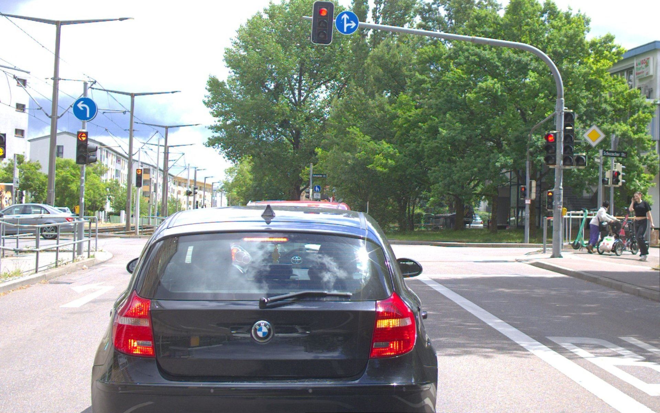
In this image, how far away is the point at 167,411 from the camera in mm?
5266

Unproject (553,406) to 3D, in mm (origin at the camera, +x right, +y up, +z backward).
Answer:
(1640, -1473, -8569)

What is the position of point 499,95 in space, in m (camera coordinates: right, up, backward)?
(8.30, 5.16, -57.04)

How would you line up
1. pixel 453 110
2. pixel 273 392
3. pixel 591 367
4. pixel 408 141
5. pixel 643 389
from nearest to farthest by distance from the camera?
pixel 273 392 < pixel 643 389 < pixel 591 367 < pixel 453 110 < pixel 408 141

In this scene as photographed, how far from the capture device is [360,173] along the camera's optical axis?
69.3m

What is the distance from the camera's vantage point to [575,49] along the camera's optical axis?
5681cm

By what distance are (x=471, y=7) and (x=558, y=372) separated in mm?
60758

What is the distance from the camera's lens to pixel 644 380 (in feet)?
32.4

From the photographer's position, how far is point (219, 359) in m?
5.32

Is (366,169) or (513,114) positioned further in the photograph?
(366,169)

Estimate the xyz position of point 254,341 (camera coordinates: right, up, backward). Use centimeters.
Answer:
(-33, -62, -532)

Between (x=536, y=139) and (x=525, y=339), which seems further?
(x=536, y=139)

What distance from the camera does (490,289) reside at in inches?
780

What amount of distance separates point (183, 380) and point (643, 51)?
63016mm

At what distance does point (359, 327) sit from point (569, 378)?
197 inches

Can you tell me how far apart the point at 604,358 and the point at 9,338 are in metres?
6.01

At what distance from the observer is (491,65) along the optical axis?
58.1m

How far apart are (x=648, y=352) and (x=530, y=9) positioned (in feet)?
159

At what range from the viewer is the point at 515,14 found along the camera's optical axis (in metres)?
69.8

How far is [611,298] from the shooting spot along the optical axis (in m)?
18.2

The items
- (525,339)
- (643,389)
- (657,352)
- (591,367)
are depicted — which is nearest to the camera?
(643,389)

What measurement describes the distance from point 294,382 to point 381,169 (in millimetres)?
61910

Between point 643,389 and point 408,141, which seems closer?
point 643,389
